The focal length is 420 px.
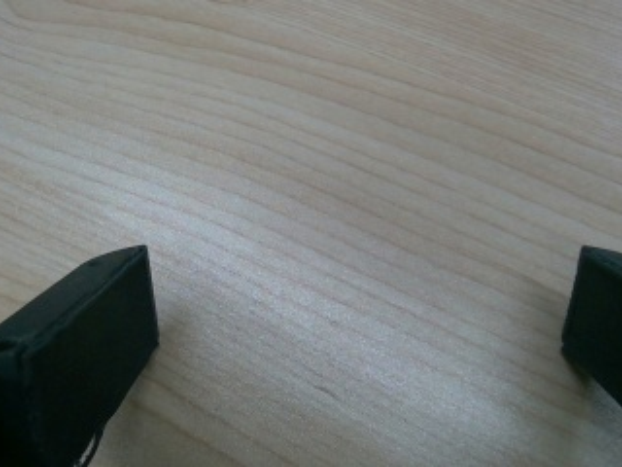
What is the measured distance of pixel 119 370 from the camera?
7.3 centimetres

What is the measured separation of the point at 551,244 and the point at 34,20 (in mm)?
180

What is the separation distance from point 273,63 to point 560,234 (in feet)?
0.323

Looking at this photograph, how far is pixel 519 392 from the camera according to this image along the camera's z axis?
0.091 metres

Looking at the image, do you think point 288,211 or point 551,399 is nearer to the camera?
point 551,399

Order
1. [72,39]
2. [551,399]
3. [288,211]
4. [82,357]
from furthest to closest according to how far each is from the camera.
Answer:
[72,39], [288,211], [551,399], [82,357]

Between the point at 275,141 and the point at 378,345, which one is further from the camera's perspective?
the point at 275,141

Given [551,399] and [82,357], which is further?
[551,399]

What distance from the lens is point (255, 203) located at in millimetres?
113

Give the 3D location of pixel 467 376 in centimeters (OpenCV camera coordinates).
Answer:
(3.5, 3.2, 9.3)

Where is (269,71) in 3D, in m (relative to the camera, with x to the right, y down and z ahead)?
(-0.013, -0.052, 0.134)

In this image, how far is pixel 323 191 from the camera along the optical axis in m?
0.114

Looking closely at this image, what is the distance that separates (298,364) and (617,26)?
154mm

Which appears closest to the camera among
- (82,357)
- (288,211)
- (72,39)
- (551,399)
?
(82,357)

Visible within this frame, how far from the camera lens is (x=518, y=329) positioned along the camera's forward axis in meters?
0.097

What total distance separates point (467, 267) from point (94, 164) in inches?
4.13

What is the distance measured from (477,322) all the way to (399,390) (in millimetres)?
24

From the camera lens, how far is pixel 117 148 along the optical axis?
123mm

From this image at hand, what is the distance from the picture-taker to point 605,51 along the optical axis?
0.443 ft

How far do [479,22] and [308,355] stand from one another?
4.92 inches

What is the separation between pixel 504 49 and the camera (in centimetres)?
13.6

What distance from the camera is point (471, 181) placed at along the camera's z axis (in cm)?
11.4

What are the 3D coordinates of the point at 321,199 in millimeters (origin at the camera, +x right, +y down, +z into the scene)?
(3, -9, 113)
